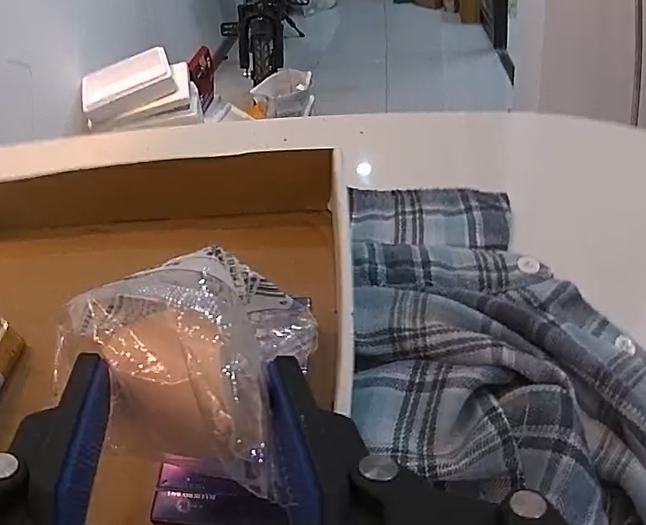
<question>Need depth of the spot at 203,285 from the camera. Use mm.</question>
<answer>approximately 131 mm</answer>
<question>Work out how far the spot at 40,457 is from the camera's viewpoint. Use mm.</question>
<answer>approximately 74 mm</answer>
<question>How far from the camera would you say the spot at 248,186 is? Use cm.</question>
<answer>approximately 26.5 cm</answer>
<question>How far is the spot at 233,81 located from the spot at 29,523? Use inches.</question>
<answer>approximately 84.1 in</answer>
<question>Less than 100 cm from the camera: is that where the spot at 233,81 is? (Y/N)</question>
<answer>N</answer>
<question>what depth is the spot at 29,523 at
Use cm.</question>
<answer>approximately 6.1 cm</answer>
